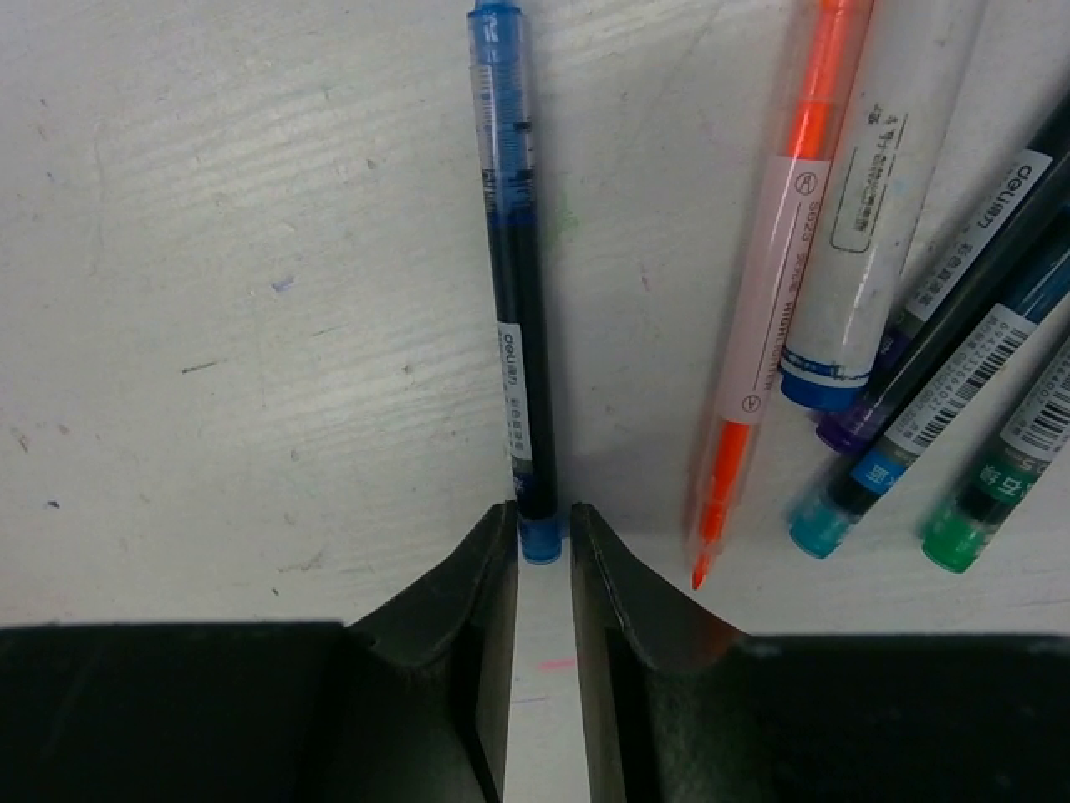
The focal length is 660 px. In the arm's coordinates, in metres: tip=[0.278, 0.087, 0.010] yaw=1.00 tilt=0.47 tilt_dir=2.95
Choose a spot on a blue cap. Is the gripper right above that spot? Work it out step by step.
Blue cap: at (540, 536)
Where the gripper would land: (542, 491)
Offset right in the picture ≈ 0.001 m
Offset up in the picture ≈ -0.008 m
Picture right, in the arm's axes = (cos(yaw), sin(yaw)) = (cos(1.00), sin(1.00)) = (0.540, 0.841)
Picture up, in the arm's axes = (-sin(yaw), cos(yaw)) = (-0.841, 0.540)
Move = offset right * picture right + offset up * picture up = 0.001 * (0.540, 0.841) + (-0.008) * (-0.841, 0.540) = (0.007, -0.003) m
Target = tip + move = (0.278, 0.087) + (0.007, -0.003) = (0.285, 0.084) m
Length of the move = sqrt(0.007^2 + (-0.003)^2) = 0.008 m
Lined up (within 0.02 m)? 0.008 < 0.02, so yes
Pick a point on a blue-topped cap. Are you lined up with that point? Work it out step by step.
Blue-topped cap: at (820, 397)
Where the gripper would land: (542, 491)
Offset right in the picture ≈ 0.053 m
Offset up in the picture ≈ 0.033 m
Picture right, in the arm's axes = (cos(yaw), sin(yaw)) = (cos(1.00), sin(1.00)) = (0.540, 0.841)
Picture up, in the arm's axes = (-sin(yaw), cos(yaw)) = (-0.841, 0.540)
Move = offset right * picture right + offset up * picture up = 0.053 * (0.540, 0.841) + 0.033 * (-0.841, 0.540) = (0.001, 0.062) m
Target = tip + move = (0.278, 0.087) + (0.001, 0.062) = (0.279, 0.149) m
Length of the move = sqrt(0.001^2 + 0.062^2) = 0.062 m
Lined up (within 0.02 m)? 0.062 >= 0.02, so no
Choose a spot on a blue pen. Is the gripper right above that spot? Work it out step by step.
Blue pen: at (826, 517)
Where the gripper would land: (542, 491)
Offset right in the picture ≈ 0.060 m
Offset up in the picture ≈ 0.003 m
Picture right, in the arm's axes = (cos(yaw), sin(yaw)) = (cos(1.00), sin(1.00)) = (0.540, 0.841)
Picture up, in the arm's axes = (-sin(yaw), cos(yaw)) = (-0.841, 0.540)
Move = offset right * picture right + offset up * picture up = 0.060 * (0.540, 0.841) + 0.003 * (-0.841, 0.540) = (0.030, 0.052) m
Target = tip + move = (0.278, 0.087) + (0.030, 0.052) = (0.308, 0.139) m
Length of the move = sqrt(0.030^2 + 0.052^2) = 0.060 m
Lined up (within 0.02 m)? 0.060 >= 0.02, so no
